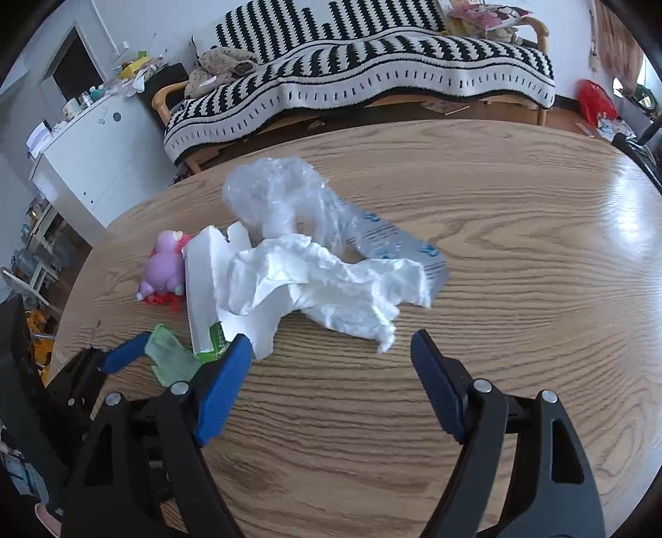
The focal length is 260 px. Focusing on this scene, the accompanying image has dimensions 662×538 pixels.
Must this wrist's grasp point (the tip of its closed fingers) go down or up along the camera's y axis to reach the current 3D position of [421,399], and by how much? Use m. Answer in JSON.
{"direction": "down", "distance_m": 0.034}

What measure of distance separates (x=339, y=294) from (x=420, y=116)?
135.8 cm

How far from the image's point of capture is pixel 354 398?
0.132 m

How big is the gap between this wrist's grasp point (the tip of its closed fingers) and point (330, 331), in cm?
3.0

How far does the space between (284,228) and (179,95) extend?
4.239 feet

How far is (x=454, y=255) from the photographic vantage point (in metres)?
0.163

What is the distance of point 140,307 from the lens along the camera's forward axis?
0.229 meters

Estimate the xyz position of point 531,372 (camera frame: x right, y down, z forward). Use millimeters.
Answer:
(117, 60, 106)

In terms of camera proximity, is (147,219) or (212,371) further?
(147,219)

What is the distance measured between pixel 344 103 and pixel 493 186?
0.726 metres

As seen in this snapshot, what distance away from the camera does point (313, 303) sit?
0.150m

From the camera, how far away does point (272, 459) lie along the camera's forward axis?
12.0cm

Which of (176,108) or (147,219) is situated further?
(176,108)

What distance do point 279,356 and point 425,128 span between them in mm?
295

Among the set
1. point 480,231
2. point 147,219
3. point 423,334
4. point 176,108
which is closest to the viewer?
point 423,334

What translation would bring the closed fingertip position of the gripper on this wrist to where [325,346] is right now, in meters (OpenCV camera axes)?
(-0.005, 0.011, 0.025)

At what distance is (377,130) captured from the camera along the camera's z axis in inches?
11.08

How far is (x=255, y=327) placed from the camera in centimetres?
15.2

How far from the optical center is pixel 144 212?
14.73 inches

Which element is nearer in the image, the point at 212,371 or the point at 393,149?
the point at 212,371

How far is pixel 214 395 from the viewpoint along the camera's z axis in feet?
0.237

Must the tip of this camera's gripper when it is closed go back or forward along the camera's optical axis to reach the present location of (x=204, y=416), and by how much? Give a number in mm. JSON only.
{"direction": "back", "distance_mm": 67}

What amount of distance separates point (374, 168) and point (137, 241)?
1.213 feet

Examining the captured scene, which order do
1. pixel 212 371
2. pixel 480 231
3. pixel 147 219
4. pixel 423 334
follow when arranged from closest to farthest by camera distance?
pixel 212 371 < pixel 423 334 < pixel 480 231 < pixel 147 219

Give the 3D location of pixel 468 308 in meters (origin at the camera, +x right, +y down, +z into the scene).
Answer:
(0.085, 0.024, 0.141)

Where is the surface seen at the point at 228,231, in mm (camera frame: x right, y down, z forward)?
(-87, -33, 199)
